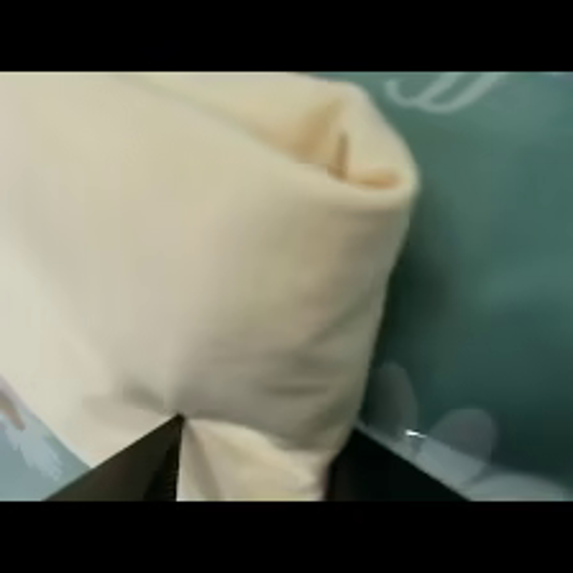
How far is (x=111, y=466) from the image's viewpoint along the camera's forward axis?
0.478 ft

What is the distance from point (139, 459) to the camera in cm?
15.8
